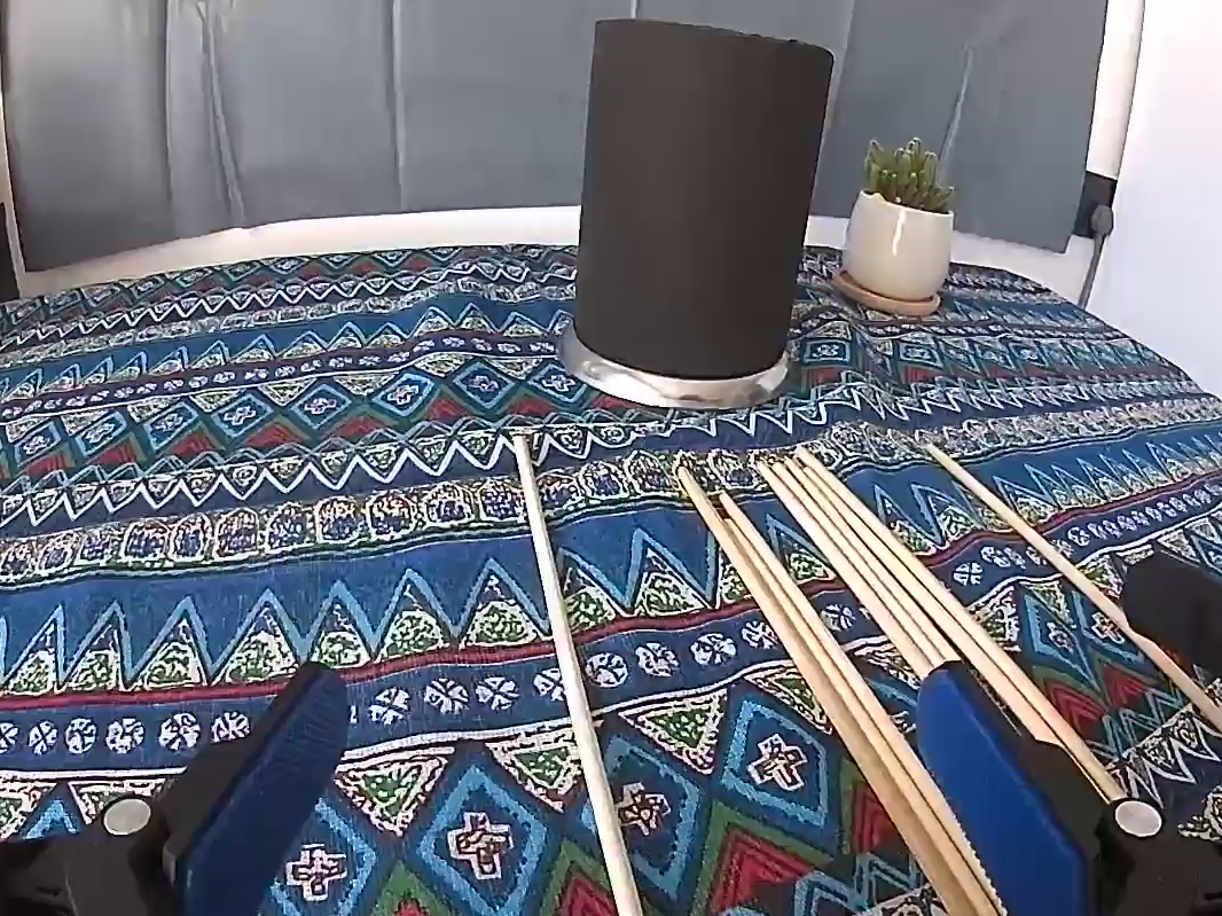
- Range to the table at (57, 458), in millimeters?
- 234 millimeters.
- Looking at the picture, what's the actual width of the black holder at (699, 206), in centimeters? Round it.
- 10 centimeters.
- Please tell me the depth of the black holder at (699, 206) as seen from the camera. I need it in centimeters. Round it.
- 27 centimeters.
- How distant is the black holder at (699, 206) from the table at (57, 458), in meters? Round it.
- 0.30 meters.
